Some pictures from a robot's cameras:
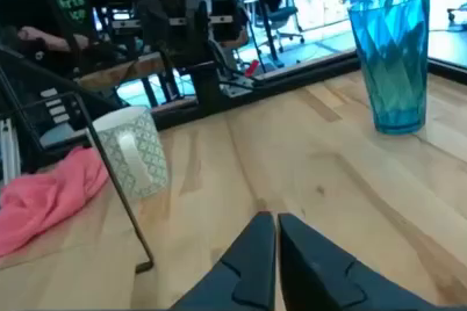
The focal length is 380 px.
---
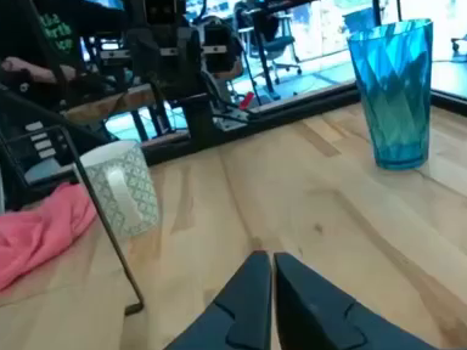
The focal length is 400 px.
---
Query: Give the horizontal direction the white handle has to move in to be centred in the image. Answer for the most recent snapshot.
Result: Right
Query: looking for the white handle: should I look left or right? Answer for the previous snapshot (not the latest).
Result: Left
